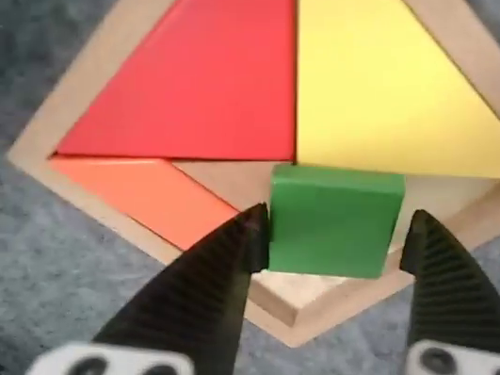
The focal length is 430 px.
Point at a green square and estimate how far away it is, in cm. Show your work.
Pixel: (329, 231)
Opposite edges: (271, 217), (395, 227)
Size in pixels = sqrt((395 - 271)^2 + (227 - 217)^2) = 124 px
True size: about 3.6 cm
Distance from the camera = focal length * true size / size in pixels = 430 * 3.6 / 124 = 12.5 cm
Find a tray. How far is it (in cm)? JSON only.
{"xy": [126, 38], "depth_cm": 10.9}
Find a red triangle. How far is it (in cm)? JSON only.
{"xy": [217, 67], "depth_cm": 11.0}
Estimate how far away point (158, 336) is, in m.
0.081
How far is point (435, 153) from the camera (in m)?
0.119
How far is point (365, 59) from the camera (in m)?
0.106
